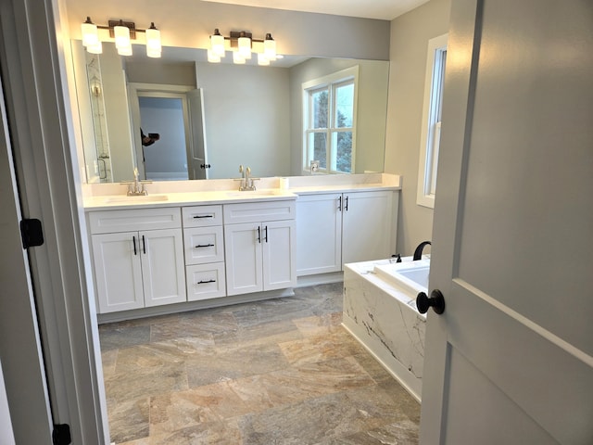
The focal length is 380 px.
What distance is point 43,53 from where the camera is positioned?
43.7 inches

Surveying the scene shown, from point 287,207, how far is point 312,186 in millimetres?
715

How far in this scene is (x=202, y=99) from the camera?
336 cm

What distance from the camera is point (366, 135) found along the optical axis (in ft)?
12.6

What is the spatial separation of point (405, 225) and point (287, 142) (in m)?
1.42

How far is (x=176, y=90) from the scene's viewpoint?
3262mm

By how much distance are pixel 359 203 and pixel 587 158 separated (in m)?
3.01

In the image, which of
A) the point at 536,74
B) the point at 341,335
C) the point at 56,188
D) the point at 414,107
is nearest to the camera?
the point at 536,74

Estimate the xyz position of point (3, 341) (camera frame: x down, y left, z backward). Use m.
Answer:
(0.36, 0.90, -1.16)

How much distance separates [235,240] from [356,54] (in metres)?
2.15

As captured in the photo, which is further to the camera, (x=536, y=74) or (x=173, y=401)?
(x=173, y=401)

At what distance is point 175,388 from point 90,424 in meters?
0.82

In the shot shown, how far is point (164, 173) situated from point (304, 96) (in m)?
1.52

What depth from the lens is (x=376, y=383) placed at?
219 cm

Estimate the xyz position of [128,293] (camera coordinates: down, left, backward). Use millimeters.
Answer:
(535, 1269, -2846)

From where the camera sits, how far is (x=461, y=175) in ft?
3.13

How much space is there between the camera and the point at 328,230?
3.57m

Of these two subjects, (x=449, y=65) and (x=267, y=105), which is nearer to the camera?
(x=449, y=65)

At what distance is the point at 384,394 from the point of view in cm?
210

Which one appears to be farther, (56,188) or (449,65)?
(56,188)

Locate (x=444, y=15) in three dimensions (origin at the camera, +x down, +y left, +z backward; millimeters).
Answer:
(-1627, -1161, -2963)

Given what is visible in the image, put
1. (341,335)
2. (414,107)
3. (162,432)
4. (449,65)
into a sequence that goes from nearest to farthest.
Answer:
(449,65) < (162,432) < (341,335) < (414,107)

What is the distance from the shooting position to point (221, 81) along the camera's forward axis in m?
3.38
